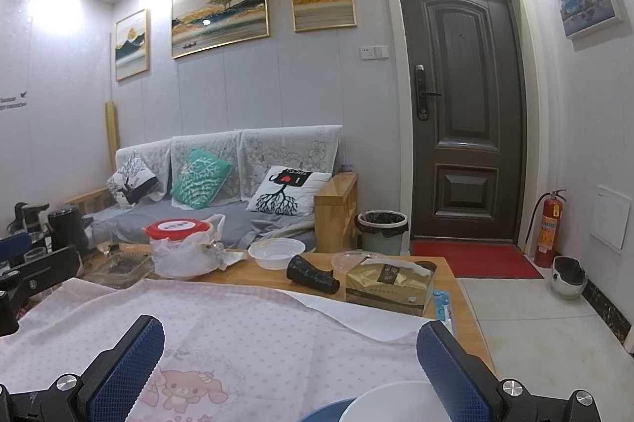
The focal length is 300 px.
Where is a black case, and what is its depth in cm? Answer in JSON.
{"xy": [314, 275], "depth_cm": 57.0}
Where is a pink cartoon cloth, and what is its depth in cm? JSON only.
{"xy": [239, 341], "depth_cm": 42.5}
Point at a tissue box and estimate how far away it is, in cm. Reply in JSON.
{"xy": [387, 283], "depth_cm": 46.4}
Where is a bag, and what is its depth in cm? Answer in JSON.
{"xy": [180, 243], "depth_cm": 61.5}
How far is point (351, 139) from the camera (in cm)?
163.7
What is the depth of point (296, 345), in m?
0.412
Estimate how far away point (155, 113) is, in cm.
197.2
